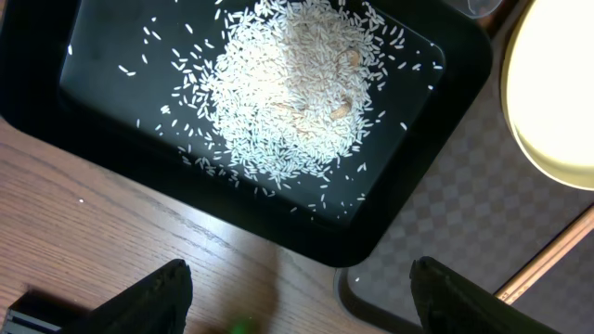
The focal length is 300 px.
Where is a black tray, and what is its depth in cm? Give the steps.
Pixel: (445, 102)
Opposite edges: (29, 134), (450, 134)
Span in the image = 450 - 29 = 421 px
Real span: about 28.0 cm
Depth = focal length * real span / span in the image = 300 * 28.0 / 421 = 20.0 cm
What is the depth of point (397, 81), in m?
0.223
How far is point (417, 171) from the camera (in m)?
0.219
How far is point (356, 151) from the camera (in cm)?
23.9
